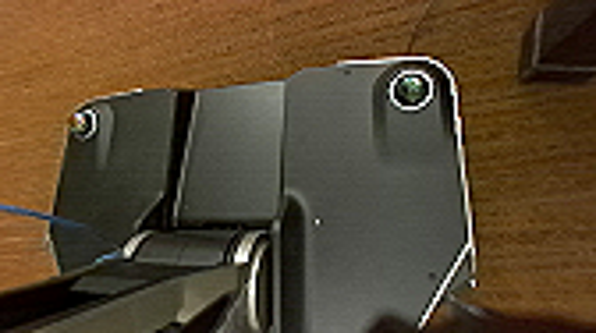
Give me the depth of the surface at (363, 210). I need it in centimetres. 41.4 cm
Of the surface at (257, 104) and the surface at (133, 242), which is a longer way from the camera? the surface at (257, 104)
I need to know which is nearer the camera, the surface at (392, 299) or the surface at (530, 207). the surface at (392, 299)
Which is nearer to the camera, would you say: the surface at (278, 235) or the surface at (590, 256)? the surface at (278, 235)
